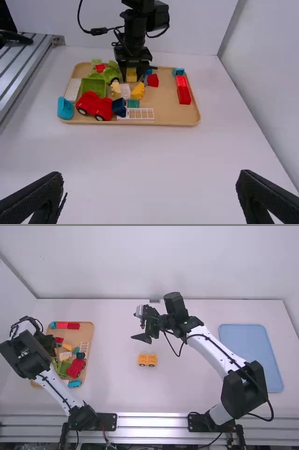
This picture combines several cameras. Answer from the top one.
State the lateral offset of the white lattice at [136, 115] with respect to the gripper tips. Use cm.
It comes to 3.9 centimeters to the left.
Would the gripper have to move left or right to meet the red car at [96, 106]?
The red car at [96, 106]? left.
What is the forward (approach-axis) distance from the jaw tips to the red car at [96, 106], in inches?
About 13.7 inches.
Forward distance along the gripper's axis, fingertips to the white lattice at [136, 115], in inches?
Something like 14.2 inches.
